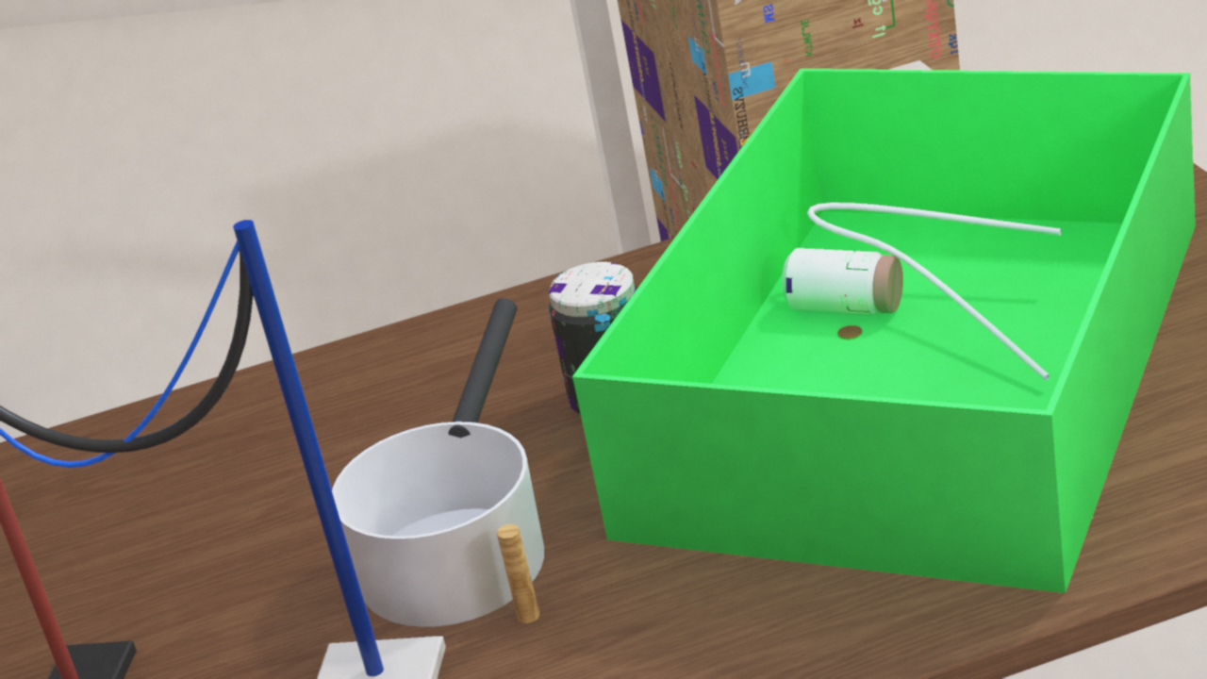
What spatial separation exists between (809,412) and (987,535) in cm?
17.1

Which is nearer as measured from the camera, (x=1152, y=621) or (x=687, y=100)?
(x=1152, y=621)

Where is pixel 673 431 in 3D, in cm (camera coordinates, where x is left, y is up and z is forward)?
(-5.8, -7.6, 171.1)

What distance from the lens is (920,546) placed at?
5.487 feet

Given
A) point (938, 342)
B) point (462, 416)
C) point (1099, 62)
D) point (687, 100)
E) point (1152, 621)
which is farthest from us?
point (1099, 62)

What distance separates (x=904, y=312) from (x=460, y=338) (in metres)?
0.462

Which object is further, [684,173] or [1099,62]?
[1099,62]

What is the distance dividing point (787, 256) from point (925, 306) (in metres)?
0.179

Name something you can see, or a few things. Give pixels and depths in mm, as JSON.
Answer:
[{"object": "cylinder", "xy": [518, 573], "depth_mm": 1699}]

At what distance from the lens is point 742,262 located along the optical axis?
2.044 metres

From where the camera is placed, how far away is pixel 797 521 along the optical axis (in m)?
1.710

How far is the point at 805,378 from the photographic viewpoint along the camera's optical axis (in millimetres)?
1970

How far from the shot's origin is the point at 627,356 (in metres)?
1.807

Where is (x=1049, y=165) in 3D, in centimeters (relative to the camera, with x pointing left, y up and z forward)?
(-45.5, 17.8, 211.6)

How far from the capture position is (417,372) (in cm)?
211.2

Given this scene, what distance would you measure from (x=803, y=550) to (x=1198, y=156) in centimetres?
226.3

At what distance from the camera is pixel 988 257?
6.907 ft

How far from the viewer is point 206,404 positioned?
1.556 metres
